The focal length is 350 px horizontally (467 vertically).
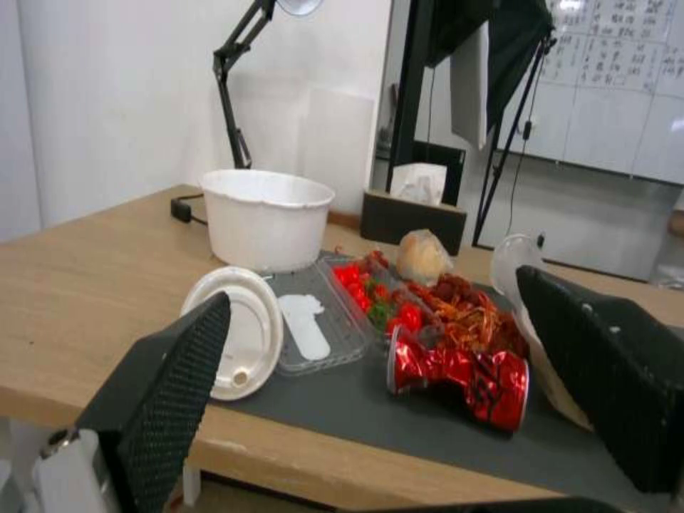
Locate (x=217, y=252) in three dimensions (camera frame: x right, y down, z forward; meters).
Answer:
(-0.193, -0.014, 0.531)

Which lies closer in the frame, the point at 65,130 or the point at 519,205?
the point at 65,130

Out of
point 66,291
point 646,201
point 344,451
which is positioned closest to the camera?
point 344,451

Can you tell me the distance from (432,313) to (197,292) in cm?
27.0

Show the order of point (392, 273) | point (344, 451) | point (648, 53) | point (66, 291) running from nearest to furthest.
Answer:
1. point (344, 451)
2. point (66, 291)
3. point (392, 273)
4. point (648, 53)

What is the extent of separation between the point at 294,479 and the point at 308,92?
69.5 cm

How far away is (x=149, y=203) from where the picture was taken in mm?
718

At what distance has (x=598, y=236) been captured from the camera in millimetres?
2812

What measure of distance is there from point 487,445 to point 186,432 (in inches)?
11.11

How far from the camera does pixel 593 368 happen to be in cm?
8.7

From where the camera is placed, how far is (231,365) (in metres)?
0.28

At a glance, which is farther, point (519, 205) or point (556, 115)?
point (519, 205)

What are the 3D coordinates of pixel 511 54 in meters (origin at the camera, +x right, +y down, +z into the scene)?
(0.611, -0.575, 1.253)

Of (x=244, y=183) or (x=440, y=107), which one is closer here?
(x=244, y=183)

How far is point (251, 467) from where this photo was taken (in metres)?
0.26

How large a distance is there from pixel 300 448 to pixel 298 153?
65.4 centimetres

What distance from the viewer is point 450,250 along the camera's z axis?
29.89 inches

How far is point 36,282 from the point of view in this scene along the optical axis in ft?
1.32

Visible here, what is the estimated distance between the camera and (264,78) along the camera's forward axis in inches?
31.85

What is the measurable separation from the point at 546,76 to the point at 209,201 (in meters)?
2.54

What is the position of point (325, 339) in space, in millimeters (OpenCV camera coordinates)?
(-20, 62, 389)

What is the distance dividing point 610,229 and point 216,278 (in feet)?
11.09

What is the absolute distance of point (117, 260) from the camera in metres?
0.48
